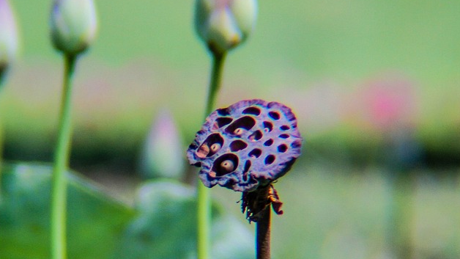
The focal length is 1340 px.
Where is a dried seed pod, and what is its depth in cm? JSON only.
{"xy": [246, 144], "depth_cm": 101.5}
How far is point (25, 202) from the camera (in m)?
1.69
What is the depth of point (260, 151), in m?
1.01
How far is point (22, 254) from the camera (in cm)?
176.4
